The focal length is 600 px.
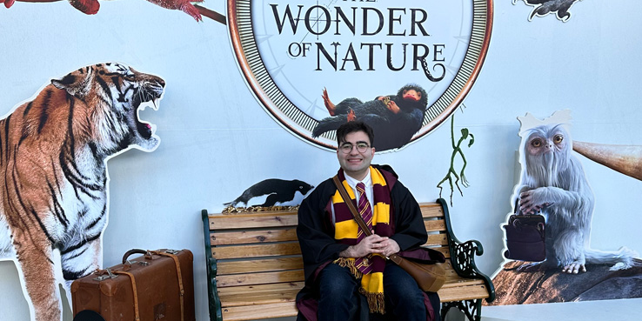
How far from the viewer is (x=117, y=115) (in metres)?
3.37

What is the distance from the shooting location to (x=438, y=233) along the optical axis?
382 centimetres

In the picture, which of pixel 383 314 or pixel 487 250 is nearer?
pixel 383 314

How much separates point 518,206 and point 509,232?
7.1 inches

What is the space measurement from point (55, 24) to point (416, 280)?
7.92 ft

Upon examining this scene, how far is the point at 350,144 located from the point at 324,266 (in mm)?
673

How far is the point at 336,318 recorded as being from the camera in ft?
9.81

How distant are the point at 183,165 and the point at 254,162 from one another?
42cm

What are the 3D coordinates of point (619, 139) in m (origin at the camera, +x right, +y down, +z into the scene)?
(2.03, -0.14, 4.07)

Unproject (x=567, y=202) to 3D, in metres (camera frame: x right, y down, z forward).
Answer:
(1.61, 0.27, 3.93)

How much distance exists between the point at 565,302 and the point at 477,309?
37.6 inches

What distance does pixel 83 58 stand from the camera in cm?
338

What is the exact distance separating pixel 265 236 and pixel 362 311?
795 mm

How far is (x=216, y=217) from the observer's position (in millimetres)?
3536

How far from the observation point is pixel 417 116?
3.80 meters

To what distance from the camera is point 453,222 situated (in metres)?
3.94

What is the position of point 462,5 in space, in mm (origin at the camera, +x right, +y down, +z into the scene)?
(888, -973, 3770)

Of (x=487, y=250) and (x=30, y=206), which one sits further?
(x=487, y=250)

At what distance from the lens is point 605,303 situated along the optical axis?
13.2ft

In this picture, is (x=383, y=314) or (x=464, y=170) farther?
(x=464, y=170)

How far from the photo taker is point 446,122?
3.83m
